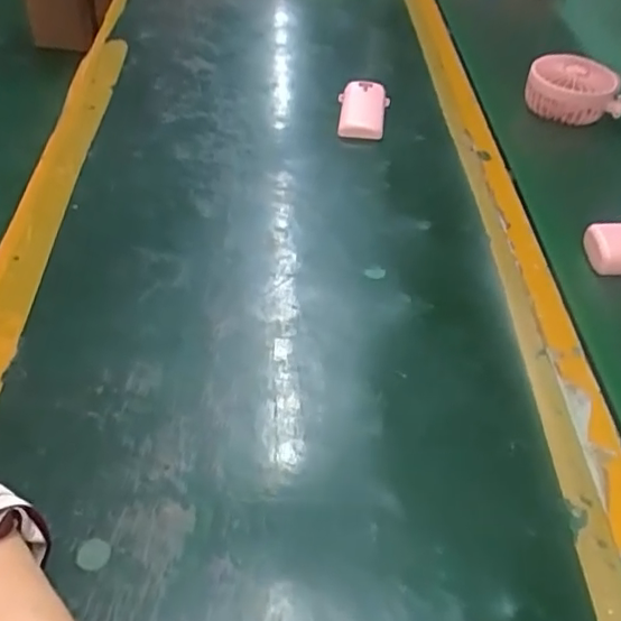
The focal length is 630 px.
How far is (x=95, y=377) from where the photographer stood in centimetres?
41.4

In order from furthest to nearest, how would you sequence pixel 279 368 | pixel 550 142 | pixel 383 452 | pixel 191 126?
pixel 550 142
pixel 191 126
pixel 279 368
pixel 383 452

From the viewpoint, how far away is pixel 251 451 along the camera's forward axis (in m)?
0.382

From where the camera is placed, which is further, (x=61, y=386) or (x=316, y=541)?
(x=61, y=386)

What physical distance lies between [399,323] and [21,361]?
0.856ft

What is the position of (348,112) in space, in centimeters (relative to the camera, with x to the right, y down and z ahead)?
(3.8, -20.0, 64.3)

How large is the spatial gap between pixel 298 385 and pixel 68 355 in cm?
15.8

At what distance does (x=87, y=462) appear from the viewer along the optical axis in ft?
1.226

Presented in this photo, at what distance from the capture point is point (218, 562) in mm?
332

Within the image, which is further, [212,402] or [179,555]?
[212,402]

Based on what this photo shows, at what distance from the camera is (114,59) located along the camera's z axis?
0.729 metres

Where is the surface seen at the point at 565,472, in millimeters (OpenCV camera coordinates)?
(152, 96, 377)

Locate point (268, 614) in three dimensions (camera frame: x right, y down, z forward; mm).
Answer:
(-21, 151, 315)

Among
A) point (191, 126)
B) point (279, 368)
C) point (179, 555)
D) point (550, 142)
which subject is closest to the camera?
point (179, 555)

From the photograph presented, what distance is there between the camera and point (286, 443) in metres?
0.387

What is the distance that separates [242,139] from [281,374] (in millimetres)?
287

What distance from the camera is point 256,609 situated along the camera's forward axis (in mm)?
317

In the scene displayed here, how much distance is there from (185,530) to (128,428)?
0.262 ft

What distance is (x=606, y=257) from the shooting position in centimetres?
50.1

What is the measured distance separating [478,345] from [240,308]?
0.170 meters

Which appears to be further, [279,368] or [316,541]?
[279,368]

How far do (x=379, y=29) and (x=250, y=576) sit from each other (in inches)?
28.86

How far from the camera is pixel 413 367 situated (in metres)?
0.430
